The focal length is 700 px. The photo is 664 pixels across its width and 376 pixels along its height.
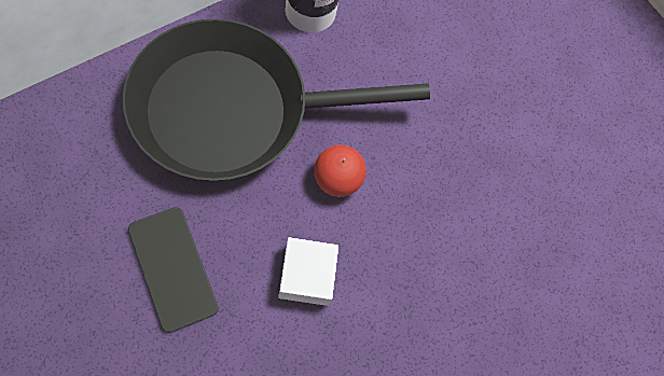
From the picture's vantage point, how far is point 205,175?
0.900 metres

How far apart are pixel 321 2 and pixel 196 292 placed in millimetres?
423

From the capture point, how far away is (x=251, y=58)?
992 millimetres

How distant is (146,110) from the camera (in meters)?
0.944

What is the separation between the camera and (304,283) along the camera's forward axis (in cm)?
85.4

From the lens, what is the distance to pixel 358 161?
900 mm

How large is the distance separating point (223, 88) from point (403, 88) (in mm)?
250

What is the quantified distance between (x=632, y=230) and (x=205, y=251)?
581mm

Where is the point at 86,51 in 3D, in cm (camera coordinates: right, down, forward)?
(-50.8, -28.3, 143.0)

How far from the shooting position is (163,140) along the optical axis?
0.935m

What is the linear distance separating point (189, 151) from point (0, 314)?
0.304 metres

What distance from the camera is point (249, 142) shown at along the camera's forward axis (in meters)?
0.949

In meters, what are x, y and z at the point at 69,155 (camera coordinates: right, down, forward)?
(-0.347, -0.043, 0.917)

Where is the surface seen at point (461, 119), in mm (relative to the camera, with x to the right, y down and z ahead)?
(186, -99, 1005)

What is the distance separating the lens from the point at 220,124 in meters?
0.953

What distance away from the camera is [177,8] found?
4.852ft
